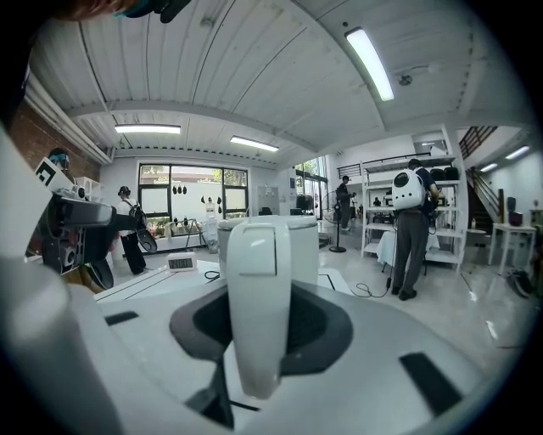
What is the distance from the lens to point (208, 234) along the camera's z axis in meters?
3.31

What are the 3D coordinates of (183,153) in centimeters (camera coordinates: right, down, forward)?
(-229.0, -181.6, 306.1)

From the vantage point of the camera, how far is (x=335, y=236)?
3.44m

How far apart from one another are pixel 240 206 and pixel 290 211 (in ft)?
6.57

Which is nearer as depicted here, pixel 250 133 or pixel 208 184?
pixel 250 133

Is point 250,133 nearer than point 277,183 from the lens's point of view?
Yes

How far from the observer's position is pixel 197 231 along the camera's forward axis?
356.7 cm

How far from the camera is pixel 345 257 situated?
2320 millimetres

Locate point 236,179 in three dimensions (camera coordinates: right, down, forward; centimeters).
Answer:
(-100.0, -132.8, 434.9)

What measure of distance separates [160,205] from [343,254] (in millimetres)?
4910

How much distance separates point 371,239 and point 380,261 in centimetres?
144.6

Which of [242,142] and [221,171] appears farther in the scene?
[221,171]

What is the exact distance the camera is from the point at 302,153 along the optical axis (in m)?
3.69

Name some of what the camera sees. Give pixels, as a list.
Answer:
- handle (252, 289)

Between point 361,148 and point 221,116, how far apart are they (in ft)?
21.56

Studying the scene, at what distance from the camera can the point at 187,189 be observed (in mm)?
3529

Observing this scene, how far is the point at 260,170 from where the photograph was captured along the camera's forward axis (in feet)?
14.88

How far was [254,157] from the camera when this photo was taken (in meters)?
4.12
